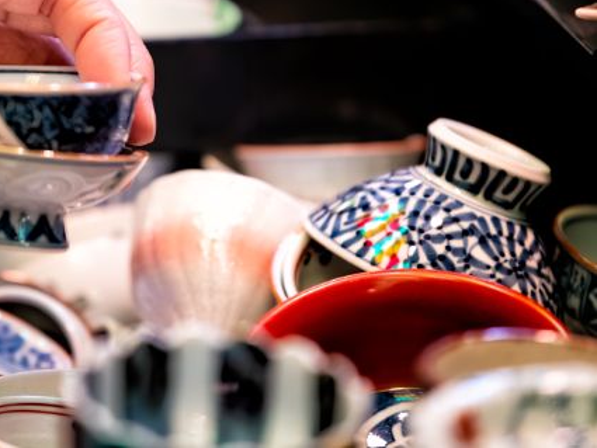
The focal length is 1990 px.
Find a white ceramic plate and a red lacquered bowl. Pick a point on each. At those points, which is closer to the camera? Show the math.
White ceramic plate: at (173, 10), depth: about 125.2 cm
Red lacquered bowl: at (398, 318), depth: about 72.3 cm
Depths: 72.3 < 125.2
Closer: red lacquered bowl
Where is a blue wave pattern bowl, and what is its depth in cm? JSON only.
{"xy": [448, 215], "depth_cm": 75.4}
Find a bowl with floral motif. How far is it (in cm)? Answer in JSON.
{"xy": [40, 106], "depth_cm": 68.1}
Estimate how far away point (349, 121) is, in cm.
115.3
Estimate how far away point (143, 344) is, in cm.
58.9
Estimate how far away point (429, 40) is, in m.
1.089
